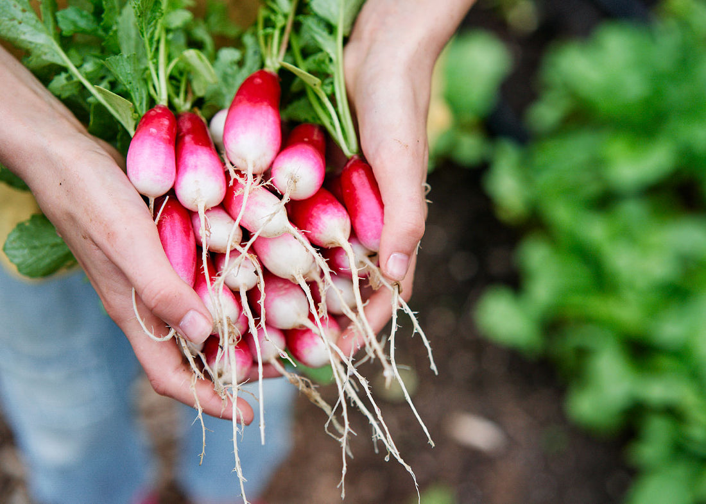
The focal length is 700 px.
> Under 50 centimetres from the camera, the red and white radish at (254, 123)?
yes
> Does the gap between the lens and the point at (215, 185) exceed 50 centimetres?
no
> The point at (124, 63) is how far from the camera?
27.9 centimetres
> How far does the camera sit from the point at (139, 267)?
24.4 centimetres
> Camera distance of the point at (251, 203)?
27.9 centimetres
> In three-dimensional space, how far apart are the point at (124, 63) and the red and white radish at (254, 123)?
5.7 centimetres
